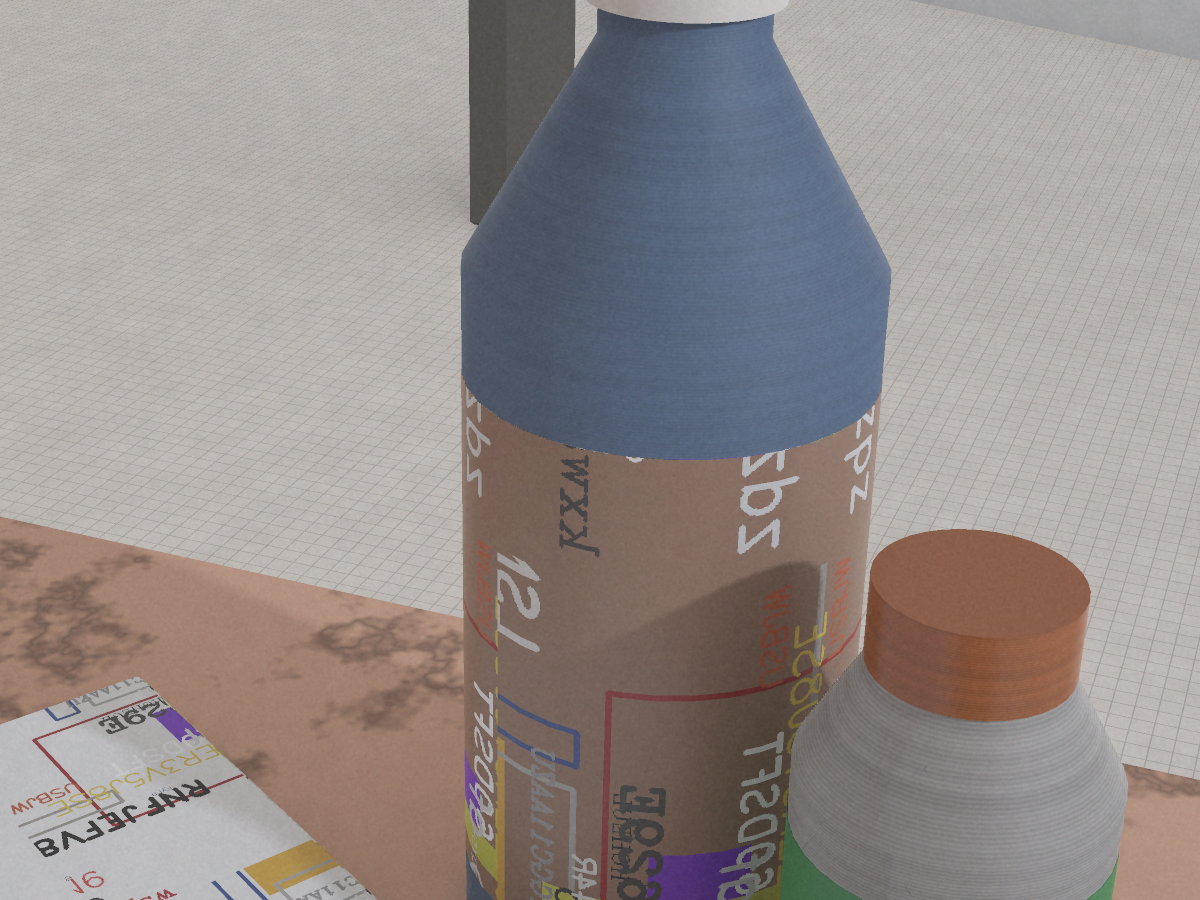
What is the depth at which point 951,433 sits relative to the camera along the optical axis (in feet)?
7.399

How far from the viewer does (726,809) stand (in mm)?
329

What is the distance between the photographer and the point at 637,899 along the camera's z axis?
33.5 centimetres

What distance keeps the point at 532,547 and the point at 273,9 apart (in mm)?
3639

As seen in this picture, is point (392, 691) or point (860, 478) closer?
point (860, 478)

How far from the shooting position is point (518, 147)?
9.126 feet

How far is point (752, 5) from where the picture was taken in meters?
0.292

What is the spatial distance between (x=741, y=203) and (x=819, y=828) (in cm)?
8.9

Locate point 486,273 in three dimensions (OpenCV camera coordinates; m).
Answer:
(-0.017, -0.026, 0.308)

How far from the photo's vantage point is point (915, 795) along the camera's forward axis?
0.917 feet

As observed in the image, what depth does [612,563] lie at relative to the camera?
309mm

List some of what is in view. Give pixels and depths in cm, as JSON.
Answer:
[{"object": "bottle", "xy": [959, 738], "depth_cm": 27.8}]

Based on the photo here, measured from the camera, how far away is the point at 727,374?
11.59 inches

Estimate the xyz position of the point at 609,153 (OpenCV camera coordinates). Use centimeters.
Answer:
(0.1, -4.2, 29.6)

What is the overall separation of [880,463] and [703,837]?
187.7cm

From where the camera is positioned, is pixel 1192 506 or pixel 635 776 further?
pixel 1192 506

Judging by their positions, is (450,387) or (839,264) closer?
(839,264)

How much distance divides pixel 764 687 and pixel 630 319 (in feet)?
0.215
